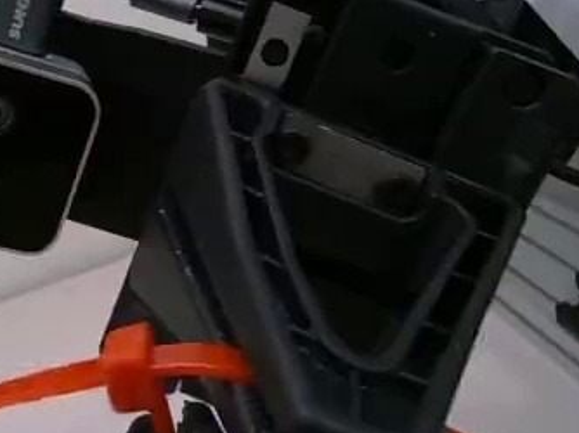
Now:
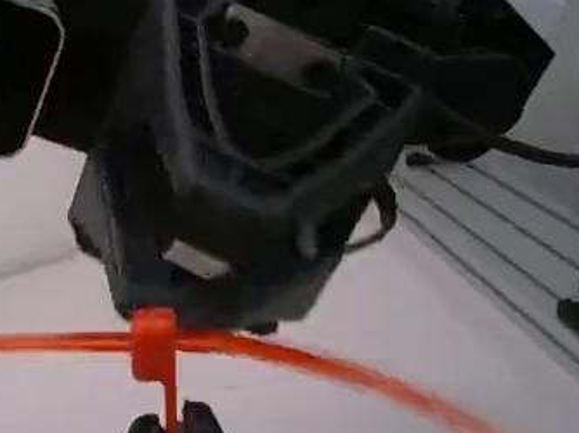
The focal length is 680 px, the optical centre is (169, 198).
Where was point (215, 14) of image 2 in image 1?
moved
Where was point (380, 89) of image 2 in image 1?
moved
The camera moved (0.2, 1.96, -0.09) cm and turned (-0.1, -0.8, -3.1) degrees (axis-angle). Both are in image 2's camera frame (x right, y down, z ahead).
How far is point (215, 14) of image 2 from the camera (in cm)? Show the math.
In image 1: it moved, so can't triangulate
Depth by eye ≈ 15.3 cm
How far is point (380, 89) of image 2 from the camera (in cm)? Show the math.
In image 1: it moved, so can't triangulate
Depth by eye ≈ 15.6 cm
